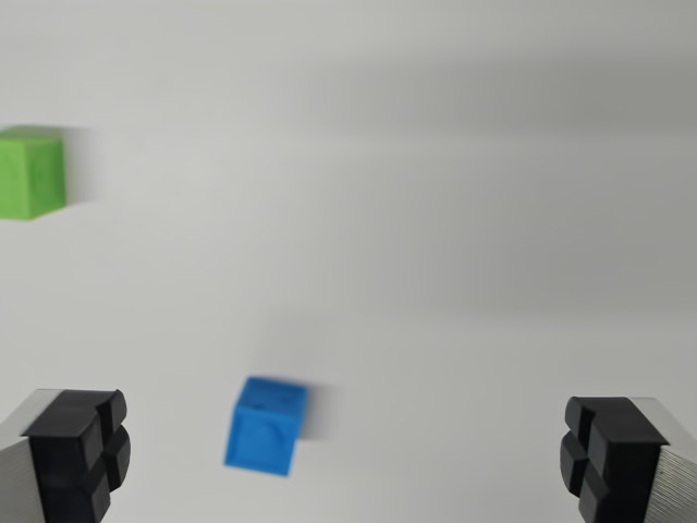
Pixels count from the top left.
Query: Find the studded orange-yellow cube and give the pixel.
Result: No studded orange-yellow cube in this image.
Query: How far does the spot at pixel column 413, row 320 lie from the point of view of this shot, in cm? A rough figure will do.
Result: 47 cm.
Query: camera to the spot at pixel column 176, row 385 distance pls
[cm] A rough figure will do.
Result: 48 cm.
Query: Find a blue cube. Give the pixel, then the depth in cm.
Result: column 265, row 425, 44 cm
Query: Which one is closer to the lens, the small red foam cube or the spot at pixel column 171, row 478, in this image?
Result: Not found.
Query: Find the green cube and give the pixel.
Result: column 31, row 172
